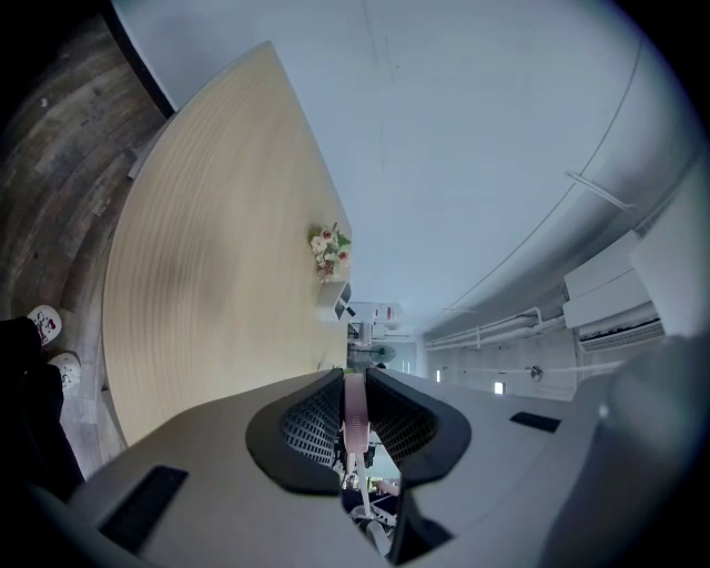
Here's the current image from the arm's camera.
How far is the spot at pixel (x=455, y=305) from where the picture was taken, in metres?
2.559 m
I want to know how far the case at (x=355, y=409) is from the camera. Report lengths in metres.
0.089 m
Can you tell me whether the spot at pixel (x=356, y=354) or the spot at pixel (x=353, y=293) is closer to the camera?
the spot at pixel (x=353, y=293)
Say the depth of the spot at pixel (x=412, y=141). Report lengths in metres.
0.570 m
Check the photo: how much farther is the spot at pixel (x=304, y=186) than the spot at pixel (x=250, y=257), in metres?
0.163 m
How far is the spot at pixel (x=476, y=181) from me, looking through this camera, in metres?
0.682 m
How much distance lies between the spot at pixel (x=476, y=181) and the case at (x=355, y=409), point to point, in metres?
1.077 m
